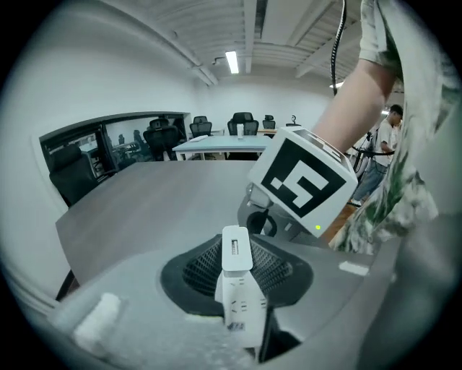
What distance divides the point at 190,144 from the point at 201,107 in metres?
3.203

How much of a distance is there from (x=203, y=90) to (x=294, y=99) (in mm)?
3222

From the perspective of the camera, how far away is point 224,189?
1.367ft

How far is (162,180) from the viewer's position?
0.487 metres

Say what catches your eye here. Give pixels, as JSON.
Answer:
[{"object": "person", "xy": [390, 137]}, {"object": "white charger", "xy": [236, 304]}]

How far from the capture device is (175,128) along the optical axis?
55.51 inches

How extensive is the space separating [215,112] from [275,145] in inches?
166.46

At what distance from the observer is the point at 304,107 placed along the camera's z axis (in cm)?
303.3

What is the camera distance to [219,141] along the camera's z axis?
1317 millimetres

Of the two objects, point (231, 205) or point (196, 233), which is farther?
point (231, 205)

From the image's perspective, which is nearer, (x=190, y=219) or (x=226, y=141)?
(x=190, y=219)

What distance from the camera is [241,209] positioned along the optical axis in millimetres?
167

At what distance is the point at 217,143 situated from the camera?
118.2cm

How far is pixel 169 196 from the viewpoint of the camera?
0.377m

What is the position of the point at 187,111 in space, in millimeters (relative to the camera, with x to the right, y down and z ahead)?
(-1342, -2168, 2825)

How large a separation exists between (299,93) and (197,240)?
483.7cm

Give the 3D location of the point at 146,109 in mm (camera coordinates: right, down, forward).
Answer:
(-1547, -1334, 1442)

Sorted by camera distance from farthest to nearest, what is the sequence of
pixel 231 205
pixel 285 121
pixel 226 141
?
pixel 285 121, pixel 226 141, pixel 231 205
